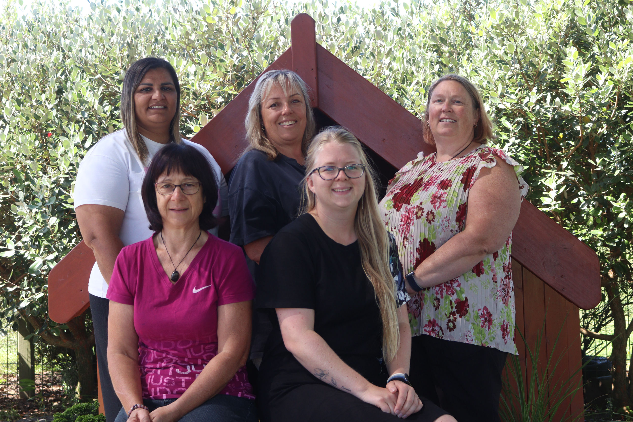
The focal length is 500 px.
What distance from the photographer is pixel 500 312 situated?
2.23 m

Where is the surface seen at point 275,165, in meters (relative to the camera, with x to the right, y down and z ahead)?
(-0.19, -0.21, 2.32)

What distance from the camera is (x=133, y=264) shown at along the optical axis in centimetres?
204

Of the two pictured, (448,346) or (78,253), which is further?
(78,253)

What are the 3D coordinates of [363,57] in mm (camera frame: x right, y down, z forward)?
(488, -1605, 5281)

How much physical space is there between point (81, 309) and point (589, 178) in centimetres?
407

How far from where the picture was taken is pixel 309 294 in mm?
1904

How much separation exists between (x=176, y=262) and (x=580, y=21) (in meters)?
3.71

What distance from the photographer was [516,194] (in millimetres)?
2215

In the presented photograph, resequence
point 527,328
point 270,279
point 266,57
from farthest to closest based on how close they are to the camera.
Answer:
point 266,57 → point 527,328 → point 270,279

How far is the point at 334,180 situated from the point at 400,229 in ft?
1.74

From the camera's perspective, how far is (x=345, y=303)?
1.95 metres

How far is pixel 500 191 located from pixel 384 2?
4.83 metres

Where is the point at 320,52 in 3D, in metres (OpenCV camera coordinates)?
(0.02, -0.87, 2.77)

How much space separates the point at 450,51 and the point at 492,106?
1.50 meters

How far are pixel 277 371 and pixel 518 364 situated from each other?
1.52 meters

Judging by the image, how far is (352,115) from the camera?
2773 mm

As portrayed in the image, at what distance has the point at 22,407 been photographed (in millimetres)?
5242

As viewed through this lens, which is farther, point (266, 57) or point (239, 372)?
point (266, 57)

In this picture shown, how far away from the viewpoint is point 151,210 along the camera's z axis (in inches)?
82.9

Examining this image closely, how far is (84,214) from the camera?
85.7 inches

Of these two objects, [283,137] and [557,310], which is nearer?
[283,137]

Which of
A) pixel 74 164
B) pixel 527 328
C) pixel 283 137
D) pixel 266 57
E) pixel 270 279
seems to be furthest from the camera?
pixel 266 57
